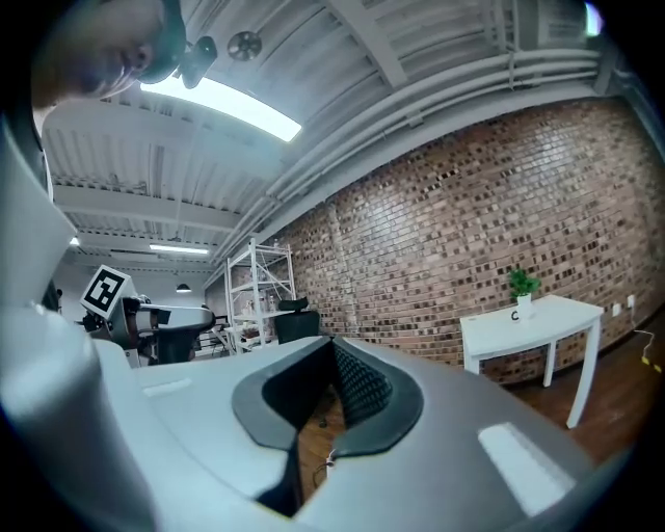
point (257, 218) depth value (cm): 236.7
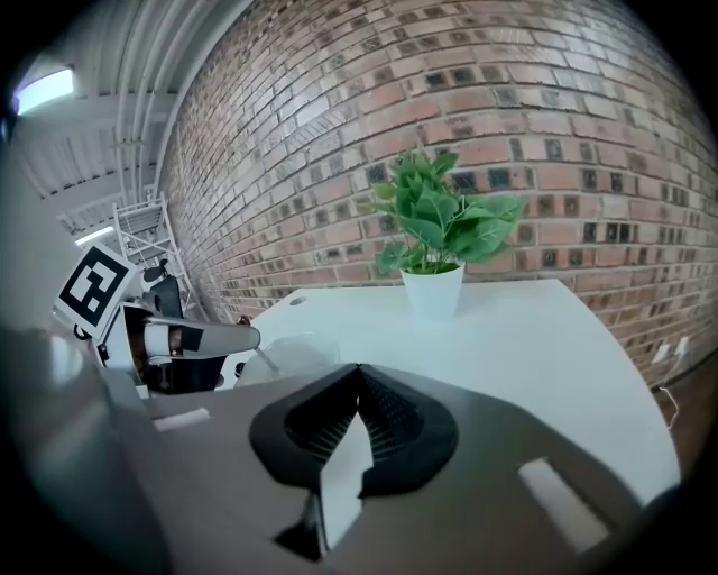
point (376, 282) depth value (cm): 47.5
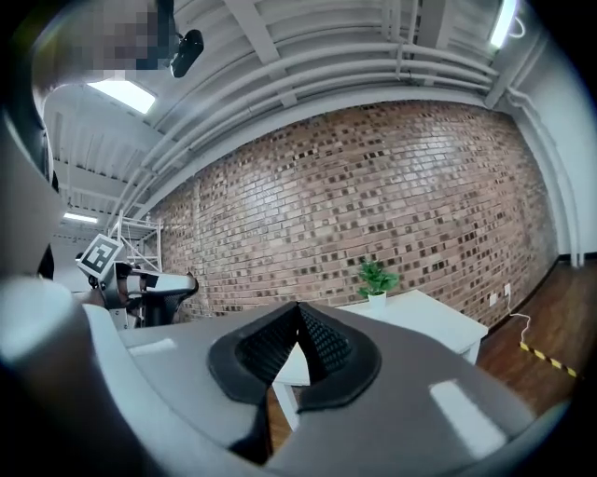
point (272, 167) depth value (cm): 112.1
